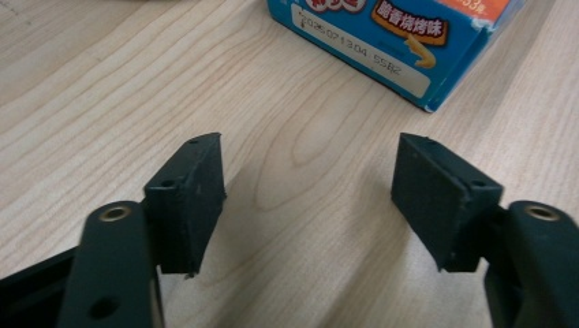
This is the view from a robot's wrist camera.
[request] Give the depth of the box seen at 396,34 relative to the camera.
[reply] Around 0.105 meters.
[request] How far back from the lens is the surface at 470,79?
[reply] Somewhere near 0.130 meters.
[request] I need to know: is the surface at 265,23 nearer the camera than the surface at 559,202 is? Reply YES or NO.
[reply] NO
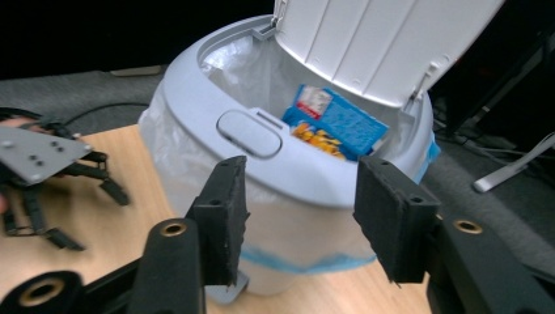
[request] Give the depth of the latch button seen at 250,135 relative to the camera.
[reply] Around 0.165 meters.
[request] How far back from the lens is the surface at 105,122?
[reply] Somewhere near 1.252 meters.
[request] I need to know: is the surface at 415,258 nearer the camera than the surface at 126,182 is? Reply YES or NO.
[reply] YES
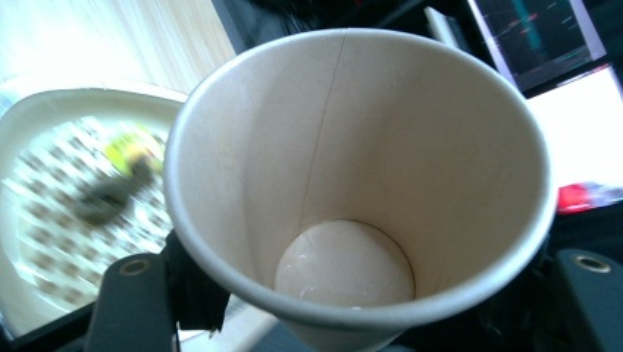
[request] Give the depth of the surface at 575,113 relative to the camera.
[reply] Around 1.465 meters.
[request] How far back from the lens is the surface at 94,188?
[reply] Somewhere near 0.173 meters.
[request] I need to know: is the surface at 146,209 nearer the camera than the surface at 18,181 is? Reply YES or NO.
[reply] NO
